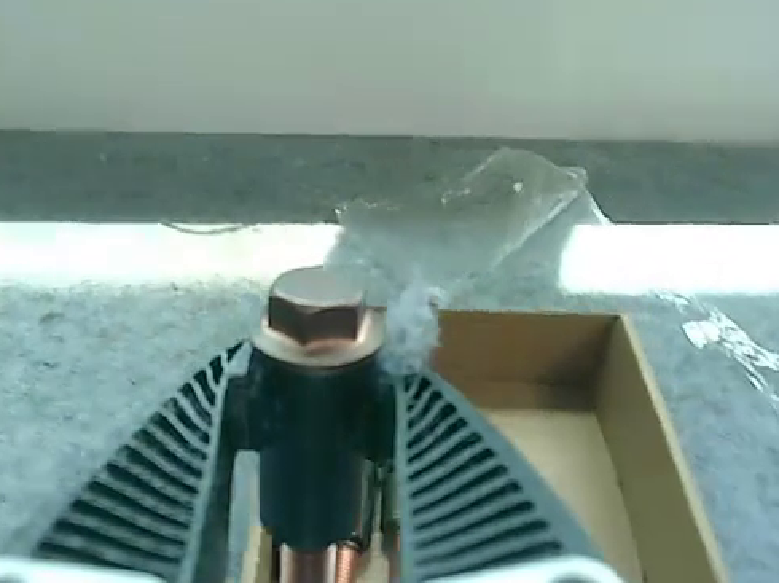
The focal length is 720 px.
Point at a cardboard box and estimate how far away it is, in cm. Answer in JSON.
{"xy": [561, 379], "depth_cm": 34.3}
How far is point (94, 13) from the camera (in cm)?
45.3
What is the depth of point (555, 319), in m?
0.318
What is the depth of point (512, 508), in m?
0.087
